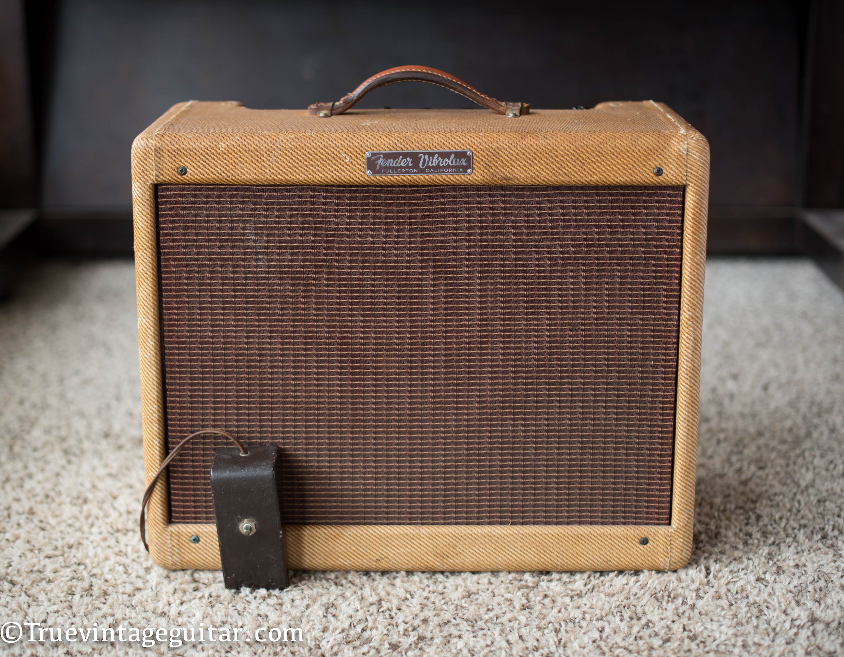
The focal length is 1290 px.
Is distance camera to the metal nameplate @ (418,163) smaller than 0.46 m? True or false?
false
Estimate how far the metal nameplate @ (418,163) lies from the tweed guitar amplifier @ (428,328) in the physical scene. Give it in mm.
153 mm
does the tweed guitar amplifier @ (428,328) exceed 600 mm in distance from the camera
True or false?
true
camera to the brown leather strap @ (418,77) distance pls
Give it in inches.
47.1 in
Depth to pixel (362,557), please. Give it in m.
1.228 m
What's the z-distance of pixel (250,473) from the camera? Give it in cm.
116.2 cm
